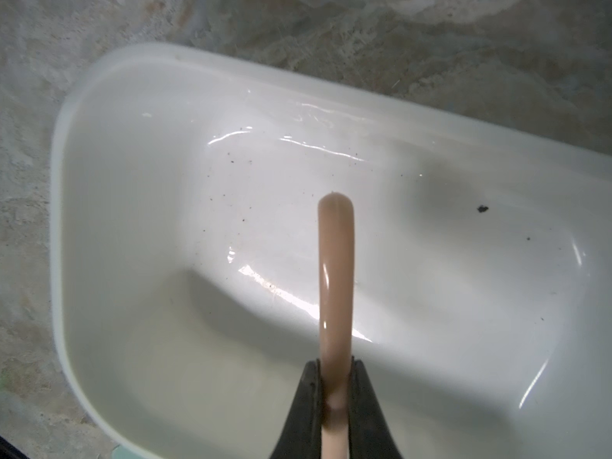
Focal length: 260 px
The camera's distance to the point at column 26, row 210 is greater than its distance to the point at column 604, row 130 by 3.4 inches.
The picture puts the point at column 108, row 50 at a depth of 6.0 inches.
Of the point at column 375, row 365 and the point at column 461, row 36, the one with the larger depth is the point at column 375, row 365.
